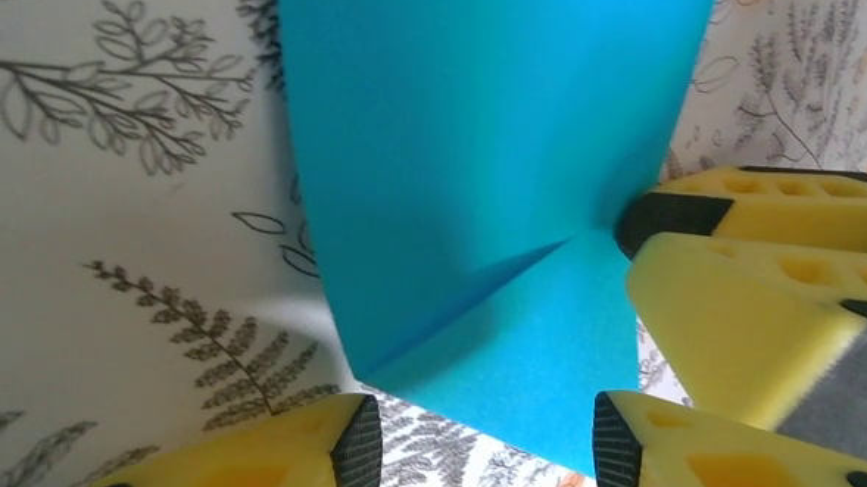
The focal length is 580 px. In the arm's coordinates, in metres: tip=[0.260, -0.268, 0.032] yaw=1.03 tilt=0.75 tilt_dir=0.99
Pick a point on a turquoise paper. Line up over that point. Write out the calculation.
Turquoise paper: pixel (495, 13)
Going straight down, the gripper lands at: (423, 365)
Gap right in the image ≈ 0.019 m
Gap up in the image ≈ 0.059 m
Image right, in the arm's axes = (cos(yaw), sin(yaw)) = (cos(1.03), sin(1.03)) = (0.515, 0.857)
Image up, in the arm's axes = (-sin(yaw), cos(yaw)) = (-0.857, 0.515)
Move = gap right × image right + gap up × image up = 0.019 × (0.515, 0.857) + 0.059 × (-0.857, 0.515) = (-0.041, 0.047) m
Target = tip + move = (0.260, -0.268) + (-0.041, 0.047) = (0.219, -0.221) m
Length of the move = √((-0.041)² + 0.047²) = 0.062 m
Lined up before moving (within 0.02 m)? 0.062 ≥ 0.02, so no
